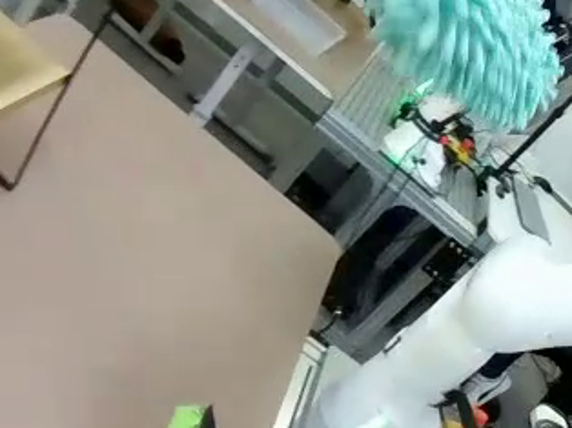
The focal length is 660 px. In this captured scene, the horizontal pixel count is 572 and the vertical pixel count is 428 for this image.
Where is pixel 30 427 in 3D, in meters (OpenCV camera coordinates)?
(-0.231, 0.182, 0.533)

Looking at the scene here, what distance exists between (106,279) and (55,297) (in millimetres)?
85

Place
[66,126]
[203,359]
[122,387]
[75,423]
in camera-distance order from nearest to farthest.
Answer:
1. [75,423]
2. [122,387]
3. [203,359]
4. [66,126]

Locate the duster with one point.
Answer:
(461, 10)

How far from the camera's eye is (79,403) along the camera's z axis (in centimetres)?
58.9

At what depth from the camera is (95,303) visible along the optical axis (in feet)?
2.313

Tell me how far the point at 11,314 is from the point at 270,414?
1.039ft

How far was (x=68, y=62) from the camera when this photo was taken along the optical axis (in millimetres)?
1035

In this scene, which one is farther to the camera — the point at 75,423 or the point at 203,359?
the point at 203,359

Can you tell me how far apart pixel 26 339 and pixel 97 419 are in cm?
10.6

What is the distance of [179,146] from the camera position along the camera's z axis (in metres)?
1.090

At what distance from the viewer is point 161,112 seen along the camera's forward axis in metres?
1.139

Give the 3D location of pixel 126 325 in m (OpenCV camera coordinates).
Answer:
(-0.180, 0.121, 0.713)

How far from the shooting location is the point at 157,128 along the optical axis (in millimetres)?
1092

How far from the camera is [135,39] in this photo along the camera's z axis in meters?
3.748

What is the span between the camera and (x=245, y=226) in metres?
1.033

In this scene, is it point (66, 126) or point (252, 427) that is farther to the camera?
point (66, 126)

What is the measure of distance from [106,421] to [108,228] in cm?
29.0
